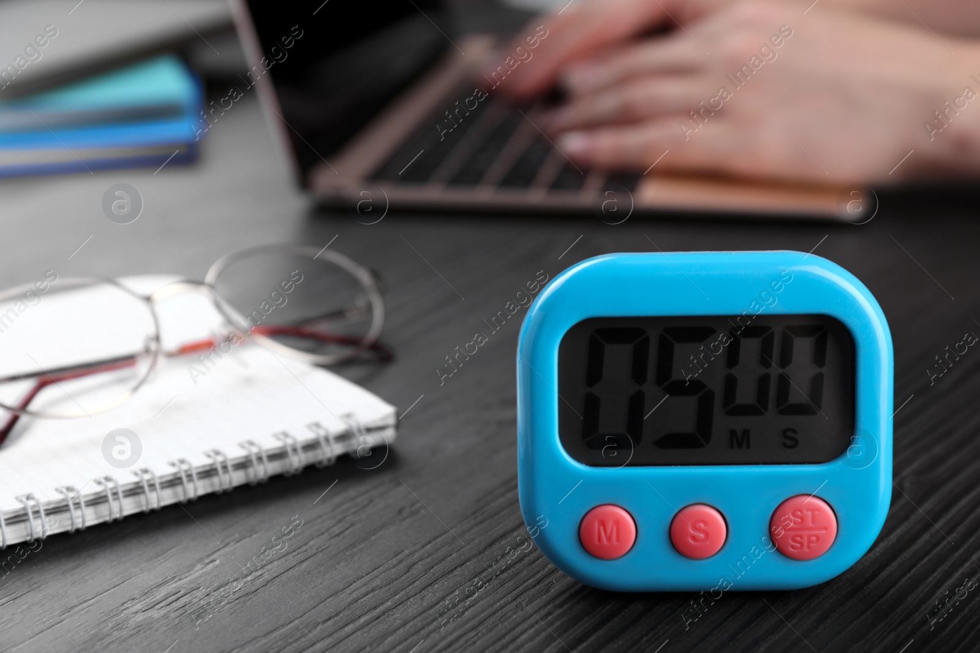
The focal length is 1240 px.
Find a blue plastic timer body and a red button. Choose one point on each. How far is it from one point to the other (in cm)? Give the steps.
Blue plastic timer body: at (702, 484), depth ≈ 21.9 cm
Red button: at (803, 527), depth ≈ 21.8 cm
Offset across the image ≈ 1.9 cm
Depth offset = 21.9 - 21.8 = 0.1 cm
Distance = √(offset across the image² + depth offset²) = √(1.9² + 0.1²) = 1.9 cm
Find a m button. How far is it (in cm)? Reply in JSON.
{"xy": [607, 532], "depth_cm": 21.9}
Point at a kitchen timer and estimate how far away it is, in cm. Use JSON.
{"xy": [705, 419], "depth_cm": 22.0}
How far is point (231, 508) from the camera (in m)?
0.25
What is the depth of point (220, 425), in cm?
25.9
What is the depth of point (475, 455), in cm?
26.4
